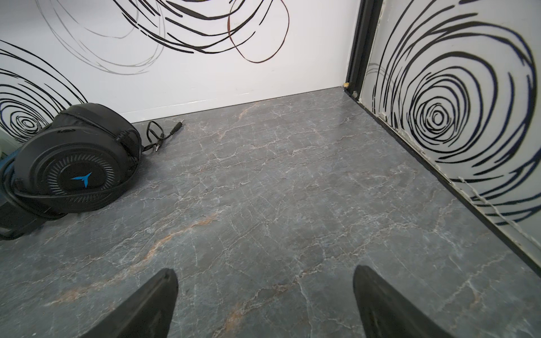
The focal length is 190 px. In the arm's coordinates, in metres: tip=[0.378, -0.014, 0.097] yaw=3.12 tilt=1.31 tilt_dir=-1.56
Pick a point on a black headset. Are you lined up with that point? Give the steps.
Black headset: pixel (73, 175)
Spot straight below the gripper: (272, 322)
Offset right in the image ≈ -0.216 m
Offset up in the image ≈ 0.117 m
Image right, in the arm's axes = (cos(yaw), sin(yaw)) = (cos(3.12), sin(3.12)) = (-1.000, 0.022)
Image up, in the arm's axes = (-sin(yaw), cos(yaw)) = (-0.022, -1.000)
Move = offset right × image right + offset up × image up = -0.216 × (-1.000, 0.022) + 0.117 × (-0.022, -1.000) = (0.213, -0.122) m
New position = tip + move = (0.378, -0.014) + (0.213, -0.122) = (0.591, -0.136) m
Distance to move = √(0.213² + (-0.122)²) = 0.245 m
Lined up (within 0.02 m)? 0.245 ≥ 0.02, so no
